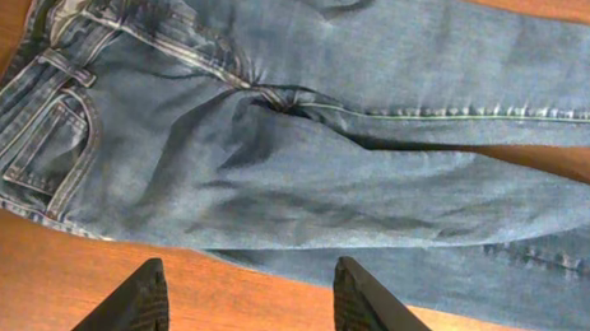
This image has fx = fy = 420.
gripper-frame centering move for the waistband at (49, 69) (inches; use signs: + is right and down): [-7.8, 1.9]
